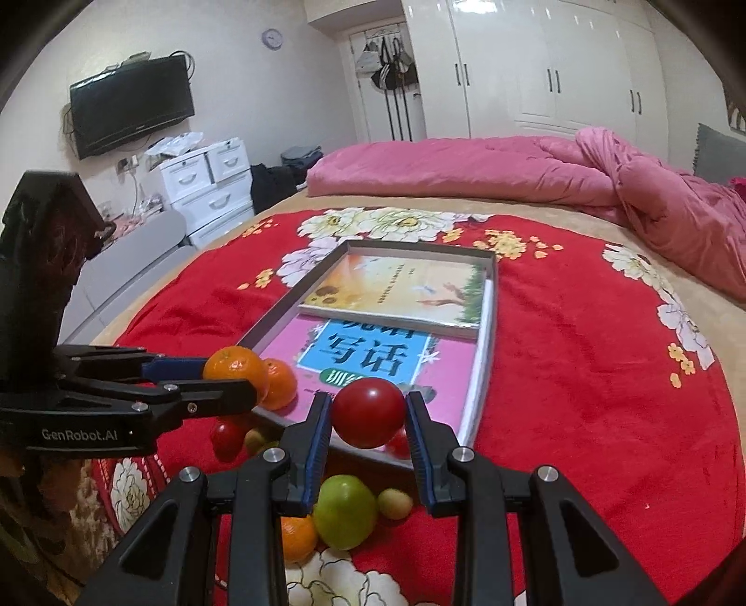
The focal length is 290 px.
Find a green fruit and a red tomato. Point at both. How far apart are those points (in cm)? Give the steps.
Green fruit: pixel (344, 511), depth ≈ 14.1 cm
Red tomato: pixel (369, 413), depth ≈ 10.6 cm
Offset across the image ≈ 7.6 cm
Depth offset = 14.1 − 10.6 = 3.5 cm
Distance = √(offset across the image² + depth offset²) = √(7.6² + 3.5²) = 8.4 cm
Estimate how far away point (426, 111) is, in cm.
202.2
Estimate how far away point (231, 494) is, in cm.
6.3
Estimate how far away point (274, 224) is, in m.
0.602
